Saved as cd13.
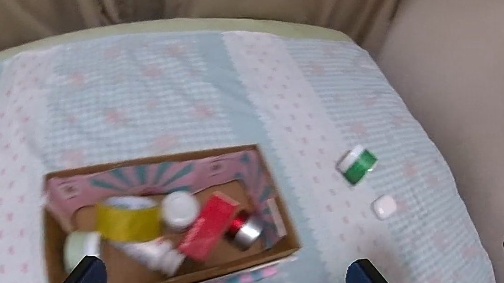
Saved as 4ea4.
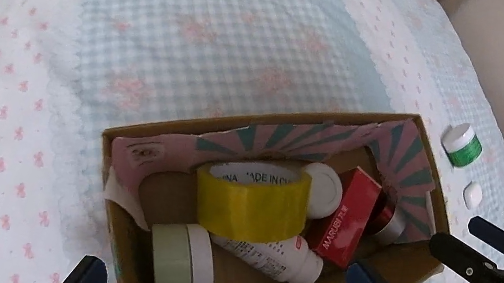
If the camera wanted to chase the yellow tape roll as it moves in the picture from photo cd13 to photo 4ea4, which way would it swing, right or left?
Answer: Right
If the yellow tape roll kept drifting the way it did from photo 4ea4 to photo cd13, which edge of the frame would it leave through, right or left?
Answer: Left
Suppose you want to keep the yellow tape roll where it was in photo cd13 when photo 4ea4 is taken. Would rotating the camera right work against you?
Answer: No
